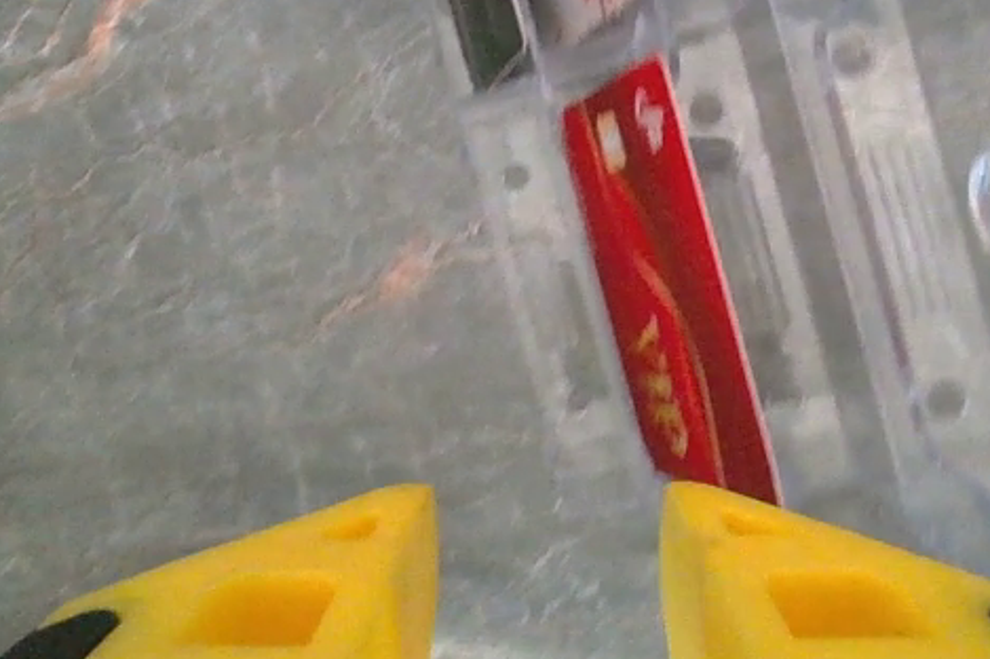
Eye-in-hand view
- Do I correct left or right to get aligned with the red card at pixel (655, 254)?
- Right
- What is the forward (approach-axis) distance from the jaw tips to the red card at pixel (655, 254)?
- ~7.3 centimetres
